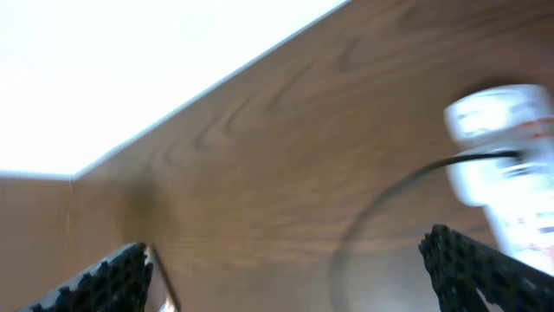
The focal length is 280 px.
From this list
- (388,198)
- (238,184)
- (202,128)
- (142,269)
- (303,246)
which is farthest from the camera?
(202,128)

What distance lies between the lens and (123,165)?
776mm

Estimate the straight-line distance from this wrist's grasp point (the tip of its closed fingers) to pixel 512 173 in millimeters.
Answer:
242

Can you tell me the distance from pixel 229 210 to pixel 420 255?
30.9 cm

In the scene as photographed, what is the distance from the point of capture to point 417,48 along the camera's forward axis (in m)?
0.34

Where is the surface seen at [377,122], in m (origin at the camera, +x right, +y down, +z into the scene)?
(0.134, -0.041, 0.362)

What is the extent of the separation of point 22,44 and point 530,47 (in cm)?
63.1

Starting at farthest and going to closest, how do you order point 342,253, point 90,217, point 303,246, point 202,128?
point 90,217
point 202,128
point 303,246
point 342,253

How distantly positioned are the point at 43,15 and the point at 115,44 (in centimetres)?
8.7

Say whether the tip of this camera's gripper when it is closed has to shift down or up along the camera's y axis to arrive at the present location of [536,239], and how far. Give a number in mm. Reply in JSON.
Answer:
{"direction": "down", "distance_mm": 38}

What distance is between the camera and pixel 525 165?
22.6 centimetres

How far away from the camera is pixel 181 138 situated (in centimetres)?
62.1

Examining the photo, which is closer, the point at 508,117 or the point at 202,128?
the point at 508,117

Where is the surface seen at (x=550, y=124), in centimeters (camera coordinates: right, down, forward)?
(24.6, -2.7, 24.9)

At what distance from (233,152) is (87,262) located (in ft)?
2.19

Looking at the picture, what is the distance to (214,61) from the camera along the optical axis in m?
0.50

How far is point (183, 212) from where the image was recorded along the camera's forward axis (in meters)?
0.58

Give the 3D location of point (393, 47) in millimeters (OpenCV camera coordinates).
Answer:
(154, -139, 362)

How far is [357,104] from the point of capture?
0.38 m

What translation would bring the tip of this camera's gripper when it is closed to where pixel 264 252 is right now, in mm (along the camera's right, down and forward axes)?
(-15, 120, 349)

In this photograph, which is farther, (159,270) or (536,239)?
(159,270)

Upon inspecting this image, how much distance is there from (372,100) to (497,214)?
18.6cm

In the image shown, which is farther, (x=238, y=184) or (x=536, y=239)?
(x=238, y=184)

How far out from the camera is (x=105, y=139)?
74.3 centimetres

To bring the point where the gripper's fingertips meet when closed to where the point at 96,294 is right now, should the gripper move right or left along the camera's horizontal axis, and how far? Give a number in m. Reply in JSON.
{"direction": "left", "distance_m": 0.044}

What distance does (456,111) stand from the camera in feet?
0.94

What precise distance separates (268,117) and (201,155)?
0.18 metres
